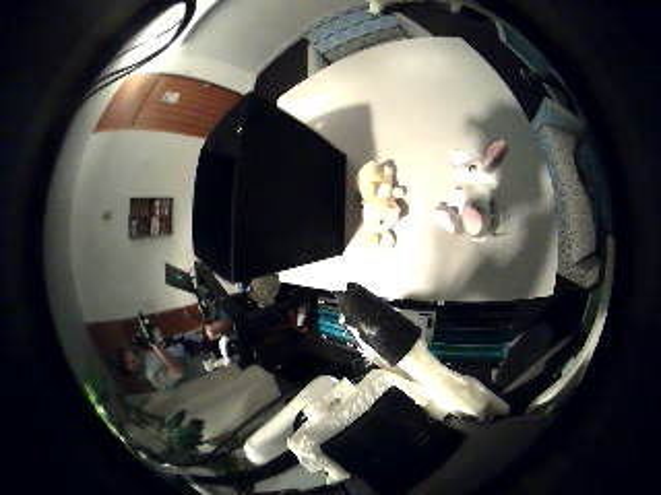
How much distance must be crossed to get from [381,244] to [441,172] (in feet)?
0.68

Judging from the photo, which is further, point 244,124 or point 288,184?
point 288,184

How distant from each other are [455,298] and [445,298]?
23 mm

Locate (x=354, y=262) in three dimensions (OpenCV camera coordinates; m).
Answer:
(0.068, 0.049, 0.391)

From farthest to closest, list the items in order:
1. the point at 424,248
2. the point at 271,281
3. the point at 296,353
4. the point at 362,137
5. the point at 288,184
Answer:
the point at 296,353
the point at 271,281
the point at 362,137
the point at 424,248
the point at 288,184

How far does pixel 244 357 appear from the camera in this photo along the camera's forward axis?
762 millimetres

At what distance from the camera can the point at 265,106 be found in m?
0.17

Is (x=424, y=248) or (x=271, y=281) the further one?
(x=271, y=281)

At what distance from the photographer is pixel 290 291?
4.356ft

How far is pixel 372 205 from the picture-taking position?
279 millimetres

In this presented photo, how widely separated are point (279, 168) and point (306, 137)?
0.10m

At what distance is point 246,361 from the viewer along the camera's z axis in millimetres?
782

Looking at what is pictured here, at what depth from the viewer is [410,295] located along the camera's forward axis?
31.5cm

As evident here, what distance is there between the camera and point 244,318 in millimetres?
753

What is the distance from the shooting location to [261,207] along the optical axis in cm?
19.5

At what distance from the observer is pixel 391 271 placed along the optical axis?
13.35 inches

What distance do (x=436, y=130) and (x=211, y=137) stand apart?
0.51 meters

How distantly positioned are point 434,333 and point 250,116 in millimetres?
571

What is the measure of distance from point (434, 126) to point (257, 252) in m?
0.44

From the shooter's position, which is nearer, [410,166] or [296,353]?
[410,166]

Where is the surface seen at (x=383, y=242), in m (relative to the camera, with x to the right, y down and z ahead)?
(0.123, -0.003, 0.332)

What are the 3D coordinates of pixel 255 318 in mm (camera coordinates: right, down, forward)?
(-409, 425, 786)

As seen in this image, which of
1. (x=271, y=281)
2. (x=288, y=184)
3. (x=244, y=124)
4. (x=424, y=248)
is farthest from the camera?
(x=271, y=281)
